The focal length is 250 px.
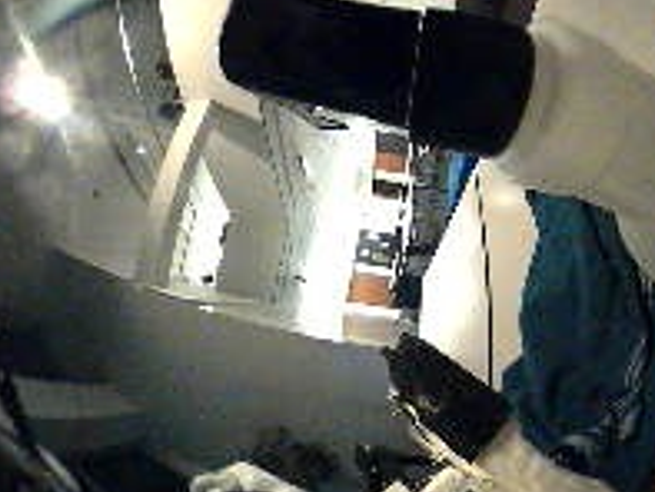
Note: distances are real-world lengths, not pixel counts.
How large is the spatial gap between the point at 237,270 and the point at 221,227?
3.851 feet

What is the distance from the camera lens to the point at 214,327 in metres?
2.43

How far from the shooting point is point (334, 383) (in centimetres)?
209.9

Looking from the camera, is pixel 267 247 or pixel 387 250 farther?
pixel 387 250

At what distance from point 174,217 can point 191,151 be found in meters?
0.90

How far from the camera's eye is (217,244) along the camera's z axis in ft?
16.29

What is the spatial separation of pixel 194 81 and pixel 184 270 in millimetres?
3365

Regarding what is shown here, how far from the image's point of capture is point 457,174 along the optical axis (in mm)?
1988

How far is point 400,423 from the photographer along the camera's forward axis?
6.189 feet

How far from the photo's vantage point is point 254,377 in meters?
2.22

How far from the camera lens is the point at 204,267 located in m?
4.93

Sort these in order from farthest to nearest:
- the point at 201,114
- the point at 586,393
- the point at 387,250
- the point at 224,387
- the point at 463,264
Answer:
1. the point at 387,250
2. the point at 201,114
3. the point at 224,387
4. the point at 463,264
5. the point at 586,393

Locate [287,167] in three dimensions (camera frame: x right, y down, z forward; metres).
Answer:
(-0.689, -1.290, 4.148)

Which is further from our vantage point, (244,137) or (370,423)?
(244,137)

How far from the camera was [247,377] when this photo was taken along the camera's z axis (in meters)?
2.23

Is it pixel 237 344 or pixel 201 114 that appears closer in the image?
pixel 237 344

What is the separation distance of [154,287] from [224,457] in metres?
2.06

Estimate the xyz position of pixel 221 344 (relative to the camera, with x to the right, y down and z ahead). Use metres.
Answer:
(-1.084, 0.948, 2.366)

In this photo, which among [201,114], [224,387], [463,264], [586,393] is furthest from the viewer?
[201,114]

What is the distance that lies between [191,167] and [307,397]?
10.263ft

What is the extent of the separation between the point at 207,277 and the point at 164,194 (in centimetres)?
227.2

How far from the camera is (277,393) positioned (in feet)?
7.03

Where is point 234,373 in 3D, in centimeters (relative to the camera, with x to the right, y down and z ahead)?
(-94.3, 121.1, 225.5)
